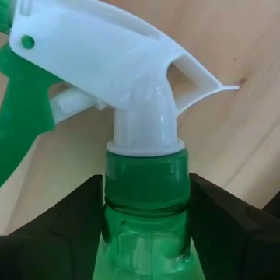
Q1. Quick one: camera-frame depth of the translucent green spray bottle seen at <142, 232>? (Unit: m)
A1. 0.081 m

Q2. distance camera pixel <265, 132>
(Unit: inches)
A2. 5.1 in

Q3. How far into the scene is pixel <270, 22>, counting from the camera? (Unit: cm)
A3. 9.9 cm

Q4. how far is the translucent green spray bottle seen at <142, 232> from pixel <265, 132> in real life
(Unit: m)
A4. 0.084 m

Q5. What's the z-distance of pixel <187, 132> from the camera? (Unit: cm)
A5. 11.9 cm

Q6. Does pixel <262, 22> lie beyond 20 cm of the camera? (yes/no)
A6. no

